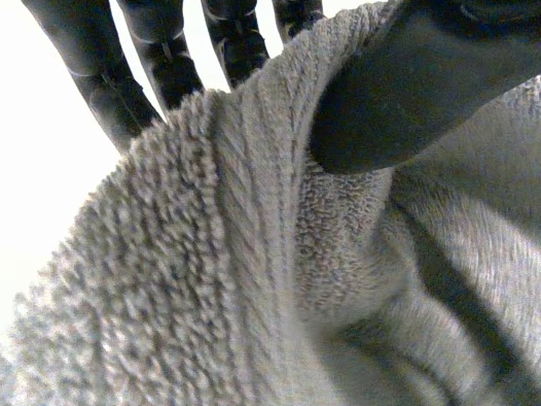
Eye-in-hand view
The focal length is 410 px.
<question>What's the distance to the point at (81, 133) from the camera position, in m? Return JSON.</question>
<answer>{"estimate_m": 0.590}</answer>
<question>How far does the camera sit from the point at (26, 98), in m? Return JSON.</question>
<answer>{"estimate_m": 0.547}</answer>
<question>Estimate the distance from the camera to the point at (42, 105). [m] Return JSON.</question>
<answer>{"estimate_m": 0.559}</answer>
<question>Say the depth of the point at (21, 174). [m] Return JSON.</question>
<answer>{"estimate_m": 0.579}</answer>
